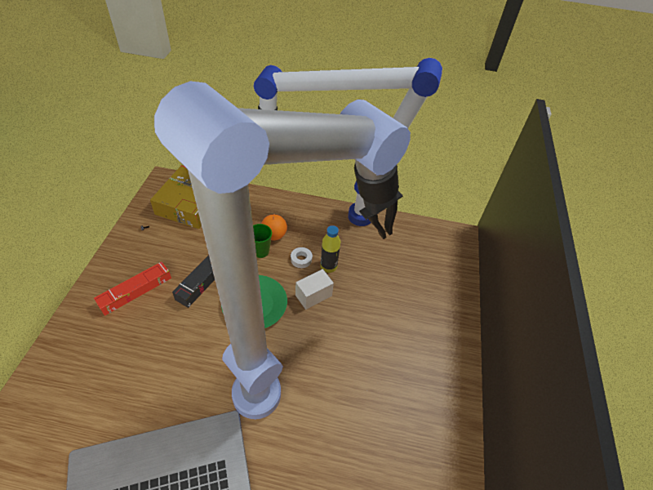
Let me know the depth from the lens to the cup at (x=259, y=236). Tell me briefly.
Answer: I'd estimate 1.31m.
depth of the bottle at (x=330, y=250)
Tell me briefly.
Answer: The depth is 1.21m.
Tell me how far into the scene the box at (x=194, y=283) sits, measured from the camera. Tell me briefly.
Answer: I'd say 1.19m.
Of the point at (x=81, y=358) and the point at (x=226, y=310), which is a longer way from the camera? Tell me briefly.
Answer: The farther one is the point at (x=81, y=358).
